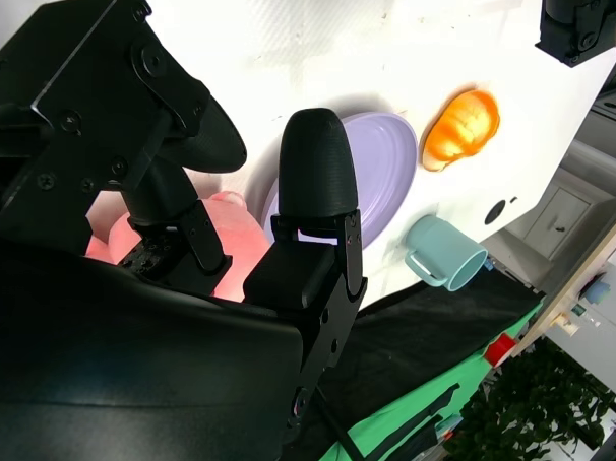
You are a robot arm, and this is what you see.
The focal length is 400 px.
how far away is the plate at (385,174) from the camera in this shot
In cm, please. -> 45.7 cm
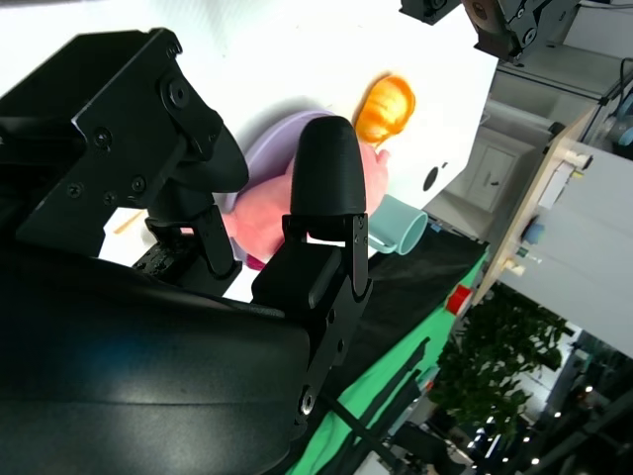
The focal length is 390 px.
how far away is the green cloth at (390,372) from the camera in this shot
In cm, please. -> 105.6 cm
